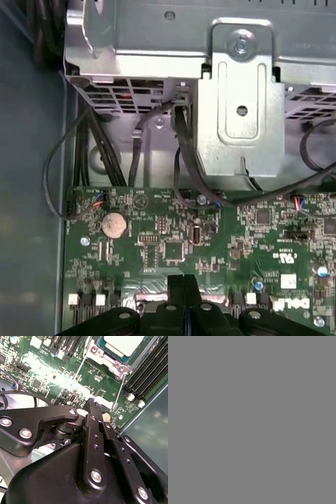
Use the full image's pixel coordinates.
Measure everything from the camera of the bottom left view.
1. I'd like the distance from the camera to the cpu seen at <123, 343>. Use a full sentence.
Measured from the camera, the cpu seen at <123, 343> is 17.5cm away.
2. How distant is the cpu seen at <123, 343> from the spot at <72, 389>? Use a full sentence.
The actual distance between the spot at <72, 389> and the cpu seen at <123, 343> is close to 9.4cm.
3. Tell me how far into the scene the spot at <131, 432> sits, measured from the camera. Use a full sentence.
The camera sees the spot at <131, 432> at a depth of 23.2cm.
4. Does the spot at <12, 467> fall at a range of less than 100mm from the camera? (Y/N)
Y.
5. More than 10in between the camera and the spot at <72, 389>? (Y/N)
N.
